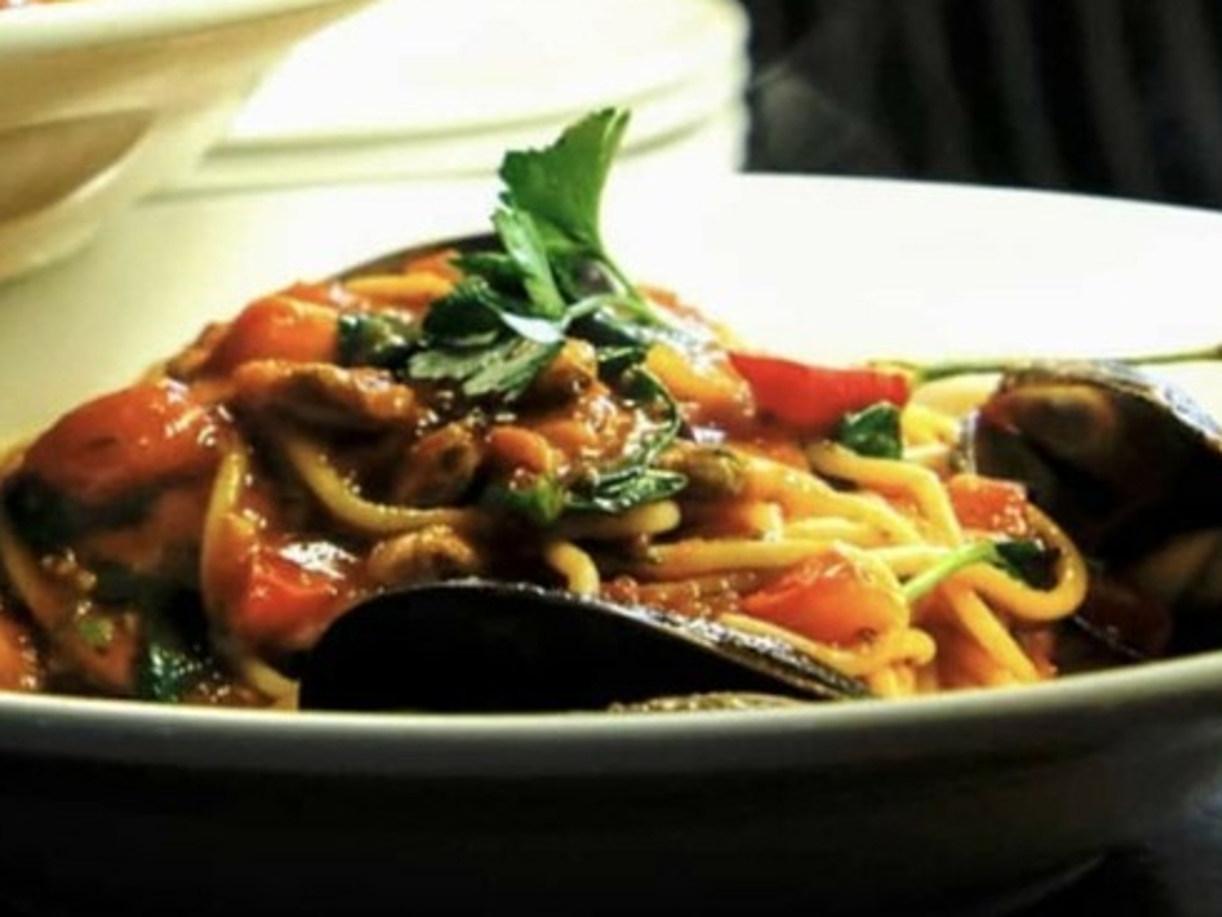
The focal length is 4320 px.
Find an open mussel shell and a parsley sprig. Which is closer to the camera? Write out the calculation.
Open mussel shell: at (546, 655), depth ≈ 47.1 cm
Parsley sprig: at (538, 273), depth ≈ 54.1 cm
Compare the depths: 47.1 < 54.1
Closer: open mussel shell
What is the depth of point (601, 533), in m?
0.515
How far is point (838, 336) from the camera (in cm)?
60.7
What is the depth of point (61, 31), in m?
0.537
